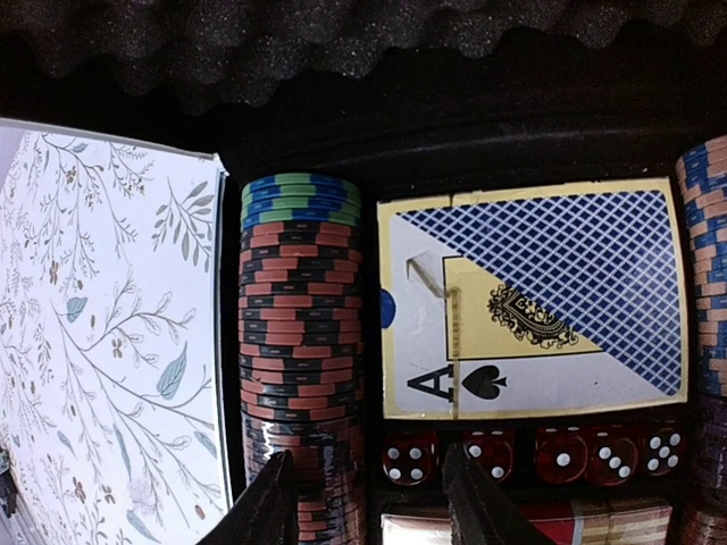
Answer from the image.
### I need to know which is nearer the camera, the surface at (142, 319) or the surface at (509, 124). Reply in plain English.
The surface at (509, 124), it seems.

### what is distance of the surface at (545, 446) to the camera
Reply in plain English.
Maybe 3.8 inches.

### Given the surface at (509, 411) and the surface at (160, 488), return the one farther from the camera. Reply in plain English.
Farther: the surface at (160, 488)

